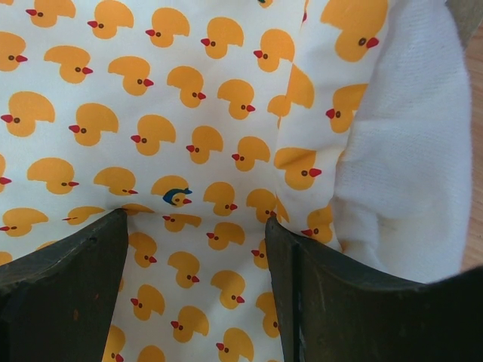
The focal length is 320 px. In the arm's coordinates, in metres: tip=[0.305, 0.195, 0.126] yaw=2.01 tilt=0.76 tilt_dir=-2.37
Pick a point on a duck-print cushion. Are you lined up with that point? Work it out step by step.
Duck-print cushion: at (161, 108)
Going straight down, the gripper lands at: (195, 218)
Offset right in the image ~ -0.009 m
Offset up in the image ~ 0.049 m
Image right, in the arm's axes = (cos(yaw), sin(yaw)) = (cos(2.01), sin(2.01)) = (-0.425, 0.905)
Image up, in the arm's axes = (-sin(yaw), cos(yaw)) = (-0.905, -0.425)
Move = offset right * image right + offset up * image up = -0.009 * (-0.425, 0.905) + 0.049 * (-0.905, -0.425) = (-0.041, -0.029) m
Goal = tip + move = (0.305, 0.195) + (-0.041, -0.029) = (0.264, 0.166) m
Length of the move = sqrt((-0.041)**2 + (-0.029)**2) = 0.050 m
Lined up (within 0.02 m)? 0.050 >= 0.02, so no
